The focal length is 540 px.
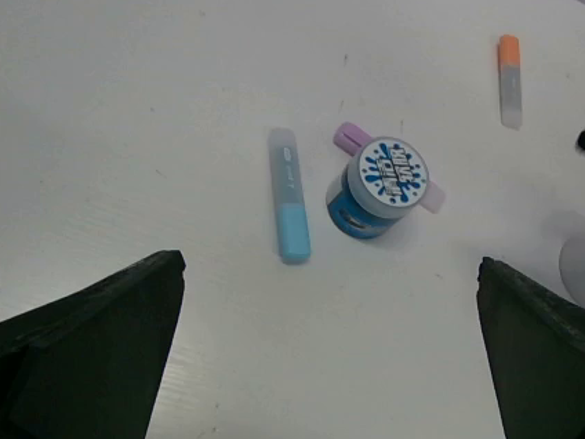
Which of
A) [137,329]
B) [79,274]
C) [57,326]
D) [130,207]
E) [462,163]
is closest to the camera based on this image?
[57,326]

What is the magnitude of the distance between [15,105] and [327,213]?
0.835 ft

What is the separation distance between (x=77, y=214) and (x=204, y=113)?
0.434 ft

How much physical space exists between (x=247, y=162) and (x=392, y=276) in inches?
6.19

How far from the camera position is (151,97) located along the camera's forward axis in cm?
46.0

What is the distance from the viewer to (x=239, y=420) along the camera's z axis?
1.275 ft

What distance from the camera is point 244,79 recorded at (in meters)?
0.49

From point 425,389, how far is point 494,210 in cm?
19.3

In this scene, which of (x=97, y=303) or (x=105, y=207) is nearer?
(x=97, y=303)

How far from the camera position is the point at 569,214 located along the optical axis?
545 mm

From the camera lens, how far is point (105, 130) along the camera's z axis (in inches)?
17.29

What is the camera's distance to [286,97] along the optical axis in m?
0.50

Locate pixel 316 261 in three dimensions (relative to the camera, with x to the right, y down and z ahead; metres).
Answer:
(0.021, 0.034, 0.448)

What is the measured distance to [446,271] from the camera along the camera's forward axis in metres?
0.48

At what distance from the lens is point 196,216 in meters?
0.43

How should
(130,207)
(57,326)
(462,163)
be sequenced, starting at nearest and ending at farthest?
(57,326), (130,207), (462,163)

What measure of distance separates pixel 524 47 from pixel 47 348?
660 millimetres

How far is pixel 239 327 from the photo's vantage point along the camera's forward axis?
0.41 m

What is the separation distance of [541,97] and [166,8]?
417mm

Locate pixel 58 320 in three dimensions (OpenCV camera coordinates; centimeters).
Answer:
(-4.1, 1.8, 9.9)

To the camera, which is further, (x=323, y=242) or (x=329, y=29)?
(x=329, y=29)

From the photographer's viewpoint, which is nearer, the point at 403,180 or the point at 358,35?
the point at 403,180

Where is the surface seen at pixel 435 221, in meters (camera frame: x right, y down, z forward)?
(0.133, 0.002, 0.494)
